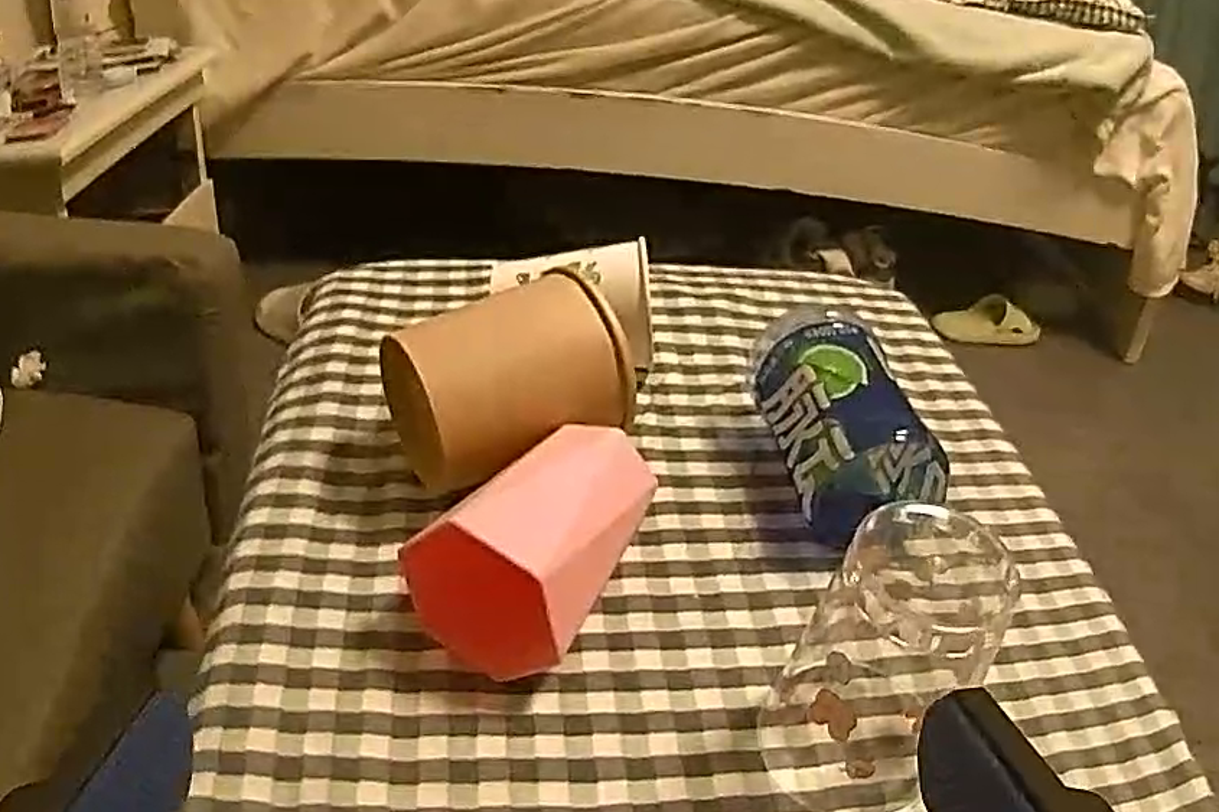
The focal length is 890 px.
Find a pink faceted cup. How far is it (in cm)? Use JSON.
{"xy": [525, 551], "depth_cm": 28.5}
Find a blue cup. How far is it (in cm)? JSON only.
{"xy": [847, 421], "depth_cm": 35.3}
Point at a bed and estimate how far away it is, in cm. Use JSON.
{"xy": [659, 32], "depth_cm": 128.9}
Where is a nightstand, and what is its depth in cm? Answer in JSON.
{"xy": [116, 113], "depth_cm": 97.5}
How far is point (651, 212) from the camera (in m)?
1.721
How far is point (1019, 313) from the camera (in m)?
1.555
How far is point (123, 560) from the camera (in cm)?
65.4
